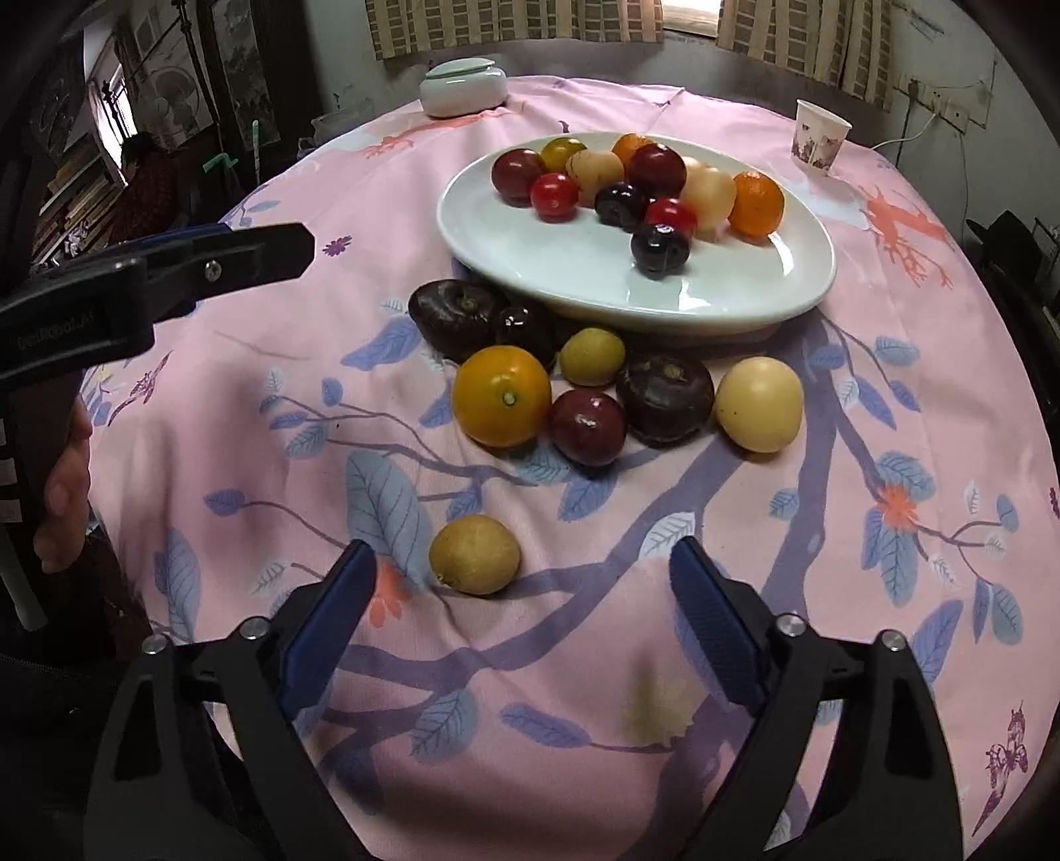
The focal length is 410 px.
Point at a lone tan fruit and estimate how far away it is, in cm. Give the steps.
Position in the image: (473, 554)
Edges: (436, 535), (516, 575)
Apparent size = √((516 − 436)² + (575 − 535)²) = 89 px
Real size ≈ 2.8 cm
Depth = focal length × real size / apparent size = 410 × 2.8 / 89 = 12.9 cm
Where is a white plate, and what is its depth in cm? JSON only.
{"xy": [762, 292], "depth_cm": 19.1}
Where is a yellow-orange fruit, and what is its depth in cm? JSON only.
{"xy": [501, 396], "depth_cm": 13.4}
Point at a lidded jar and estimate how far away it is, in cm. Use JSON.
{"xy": [464, 87], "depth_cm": 42.5}
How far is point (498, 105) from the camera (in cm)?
47.9
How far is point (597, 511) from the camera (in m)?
0.145
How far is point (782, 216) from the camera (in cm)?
21.7
